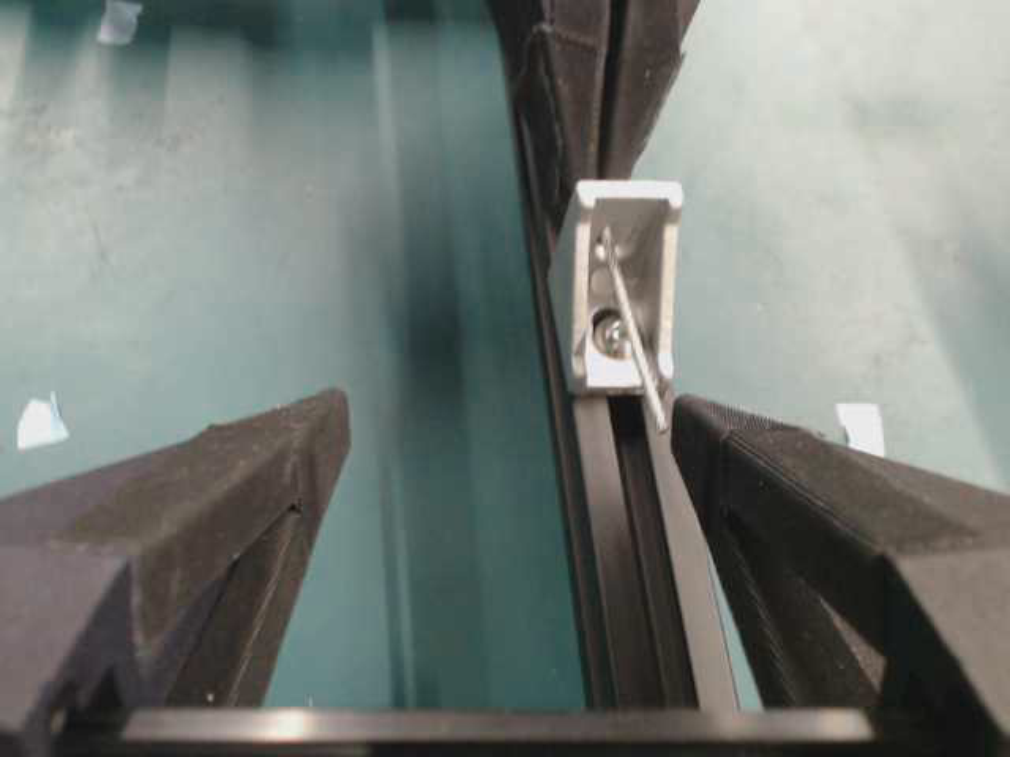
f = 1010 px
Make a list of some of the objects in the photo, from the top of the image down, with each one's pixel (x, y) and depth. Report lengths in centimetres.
1. silver metal bracket: [613, 268], 18.7 cm
2. metal pin: [644, 369], 18.1 cm
3. white paper scrap: [41, 423], 20.1 cm
4. white paper scrap: [862, 425], 23.3 cm

